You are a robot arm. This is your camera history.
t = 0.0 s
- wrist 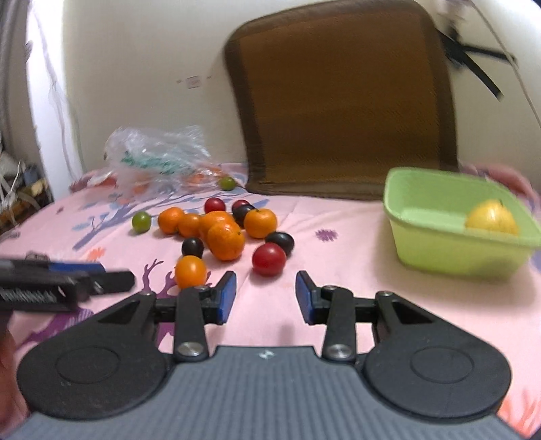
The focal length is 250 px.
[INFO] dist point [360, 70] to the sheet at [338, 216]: 24cm.
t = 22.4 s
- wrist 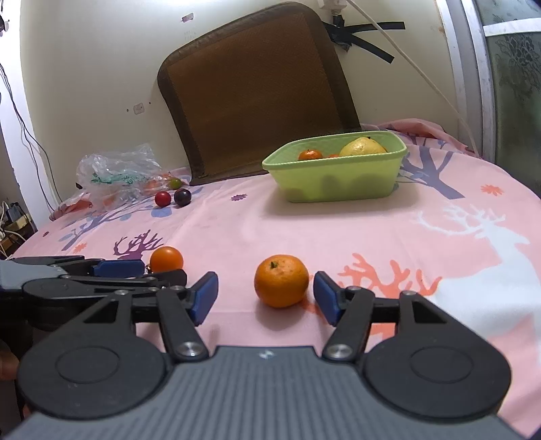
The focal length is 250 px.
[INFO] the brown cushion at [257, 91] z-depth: 46cm.
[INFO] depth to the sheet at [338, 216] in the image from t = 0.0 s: 30cm.
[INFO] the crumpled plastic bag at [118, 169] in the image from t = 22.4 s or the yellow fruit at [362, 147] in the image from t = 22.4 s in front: The yellow fruit.
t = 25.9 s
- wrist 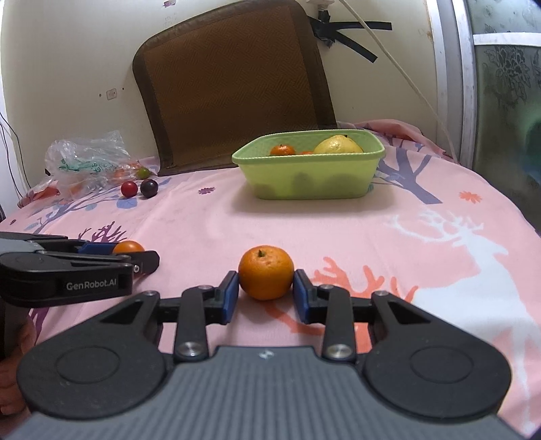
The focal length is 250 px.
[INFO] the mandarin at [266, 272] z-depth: 13cm.
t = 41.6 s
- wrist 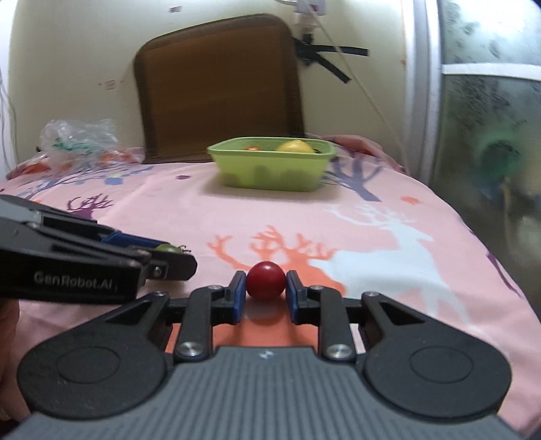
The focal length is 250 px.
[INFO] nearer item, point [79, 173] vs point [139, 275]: Point [139, 275].
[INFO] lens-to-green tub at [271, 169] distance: 31cm.
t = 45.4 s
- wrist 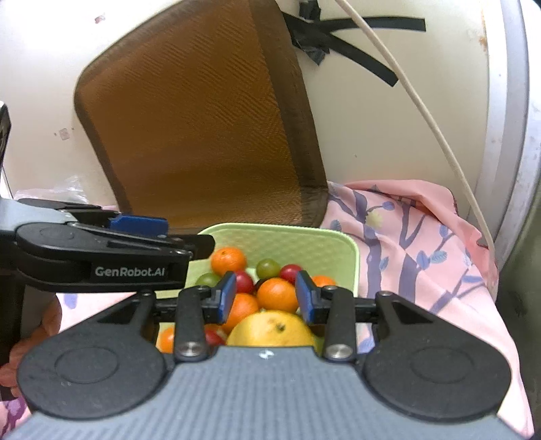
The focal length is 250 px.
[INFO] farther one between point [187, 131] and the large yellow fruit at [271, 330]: Point [187, 131].
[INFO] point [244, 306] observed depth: 19cm.
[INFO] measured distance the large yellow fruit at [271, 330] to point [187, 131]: 27cm.
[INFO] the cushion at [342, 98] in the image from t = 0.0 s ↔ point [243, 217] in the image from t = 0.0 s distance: 25cm.
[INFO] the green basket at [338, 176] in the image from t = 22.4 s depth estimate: 26cm.
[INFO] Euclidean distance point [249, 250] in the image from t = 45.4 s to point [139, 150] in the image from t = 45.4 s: 24cm.
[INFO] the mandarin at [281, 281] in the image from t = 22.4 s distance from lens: 15cm.
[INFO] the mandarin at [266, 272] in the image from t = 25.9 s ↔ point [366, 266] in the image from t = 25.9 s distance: 8cm.
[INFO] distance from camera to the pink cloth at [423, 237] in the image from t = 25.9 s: 18cm.
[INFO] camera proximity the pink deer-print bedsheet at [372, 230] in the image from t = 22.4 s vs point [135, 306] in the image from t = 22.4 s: Point [135, 306] in the image from t = 22.4 s.
